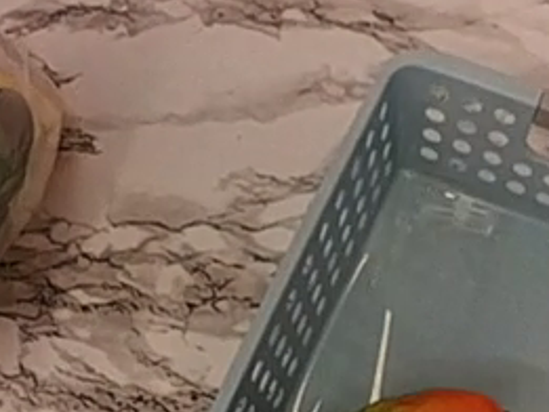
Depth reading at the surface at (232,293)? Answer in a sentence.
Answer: It's about 13.6 inches away.
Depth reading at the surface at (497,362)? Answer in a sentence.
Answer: It's about 12.4 inches away.
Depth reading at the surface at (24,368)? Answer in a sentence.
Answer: It's about 13.4 inches away.
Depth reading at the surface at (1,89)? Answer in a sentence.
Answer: It's about 11.3 inches away.
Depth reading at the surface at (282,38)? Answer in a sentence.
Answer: It's about 16.1 inches away.
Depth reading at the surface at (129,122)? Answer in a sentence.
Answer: It's about 15.6 inches away.
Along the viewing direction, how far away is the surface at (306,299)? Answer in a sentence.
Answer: Its depth is about 11.3 inches.
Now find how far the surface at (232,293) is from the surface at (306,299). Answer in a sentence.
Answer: They're about 2.7 inches apart.
